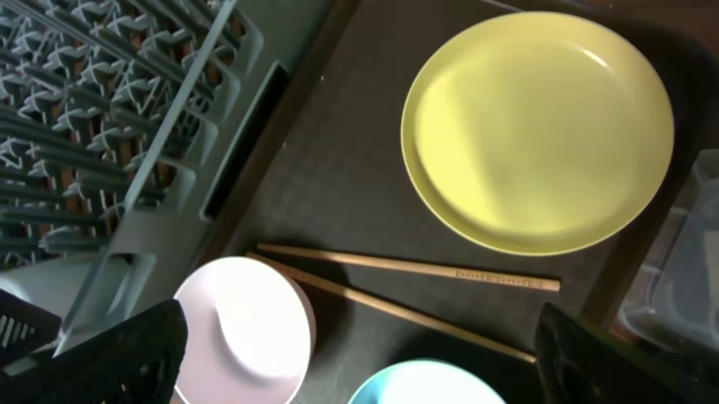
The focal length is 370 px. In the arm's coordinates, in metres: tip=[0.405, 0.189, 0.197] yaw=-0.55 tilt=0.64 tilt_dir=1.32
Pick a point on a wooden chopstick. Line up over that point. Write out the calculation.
Wooden chopstick: pixel (528, 282)
Spot straight below the gripper: (412, 289)
Offset right in the image ~ 0.087 m
Offset up in the image ~ 0.006 m
Image right, in the arm's axes = (cos(yaw), sin(yaw)) = (cos(-0.55), sin(-0.55)) = (0.853, -0.523)
Image up, in the arm's axes = (-sin(yaw), cos(yaw)) = (0.523, 0.853)
Move = offset right * image right + offset up * image up = 0.087 * (0.853, -0.523) + 0.006 * (0.523, 0.853) = (0.077, -0.040) m
New position = tip + move = (0.405, 0.189) + (0.077, -0.040) = (0.482, 0.149) m
Length of the move = sqrt(0.077**2 + (-0.040)**2) = 0.087 m
Lined up before the move (within 0.02 m)? 0.087 >= 0.02, so no
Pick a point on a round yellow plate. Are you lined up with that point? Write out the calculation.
Round yellow plate: pixel (537, 125)
Spot straight below the gripper: (412, 289)
Offset right in the image ~ 0.100 m
Offset up in the image ~ 0.127 m
Image right, in the arm's axes = (cos(yaw), sin(yaw)) = (cos(-0.55), sin(-0.55)) = (0.853, -0.523)
Image up, in the arm's axes = (-sin(yaw), cos(yaw)) = (0.523, 0.853)
Move = offset right * image right + offset up * image up = 0.100 * (0.853, -0.523) + 0.127 * (0.523, 0.853) = (0.152, 0.056) m
New position = tip + move = (0.405, 0.189) + (0.152, 0.056) = (0.557, 0.245) m
Length of the move = sqrt(0.152**2 + 0.056**2) = 0.162 m
Lined up (within 0.02 m)? 0.162 >= 0.02, so no
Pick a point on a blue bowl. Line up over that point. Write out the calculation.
Blue bowl: pixel (422, 380)
Spot straight below the gripper: (412, 289)
Offset right in the image ~ 0.008 m
Offset up in the image ~ -0.065 m
Image right, in the arm's axes = (cos(yaw), sin(yaw)) = (cos(-0.55), sin(-0.55)) = (0.853, -0.523)
Image up, in the arm's axes = (-sin(yaw), cos(yaw)) = (0.523, 0.853)
Move = offset right * image right + offset up * image up = 0.008 * (0.853, -0.523) + (-0.065) * (0.523, 0.853) = (-0.027, -0.060) m
New position = tip + move = (0.405, 0.189) + (-0.027, -0.060) = (0.378, 0.129) m
Length of the move = sqrt((-0.027)**2 + (-0.060)**2) = 0.066 m
Lined up before the move (within 0.02 m)? 0.066 >= 0.02, so no
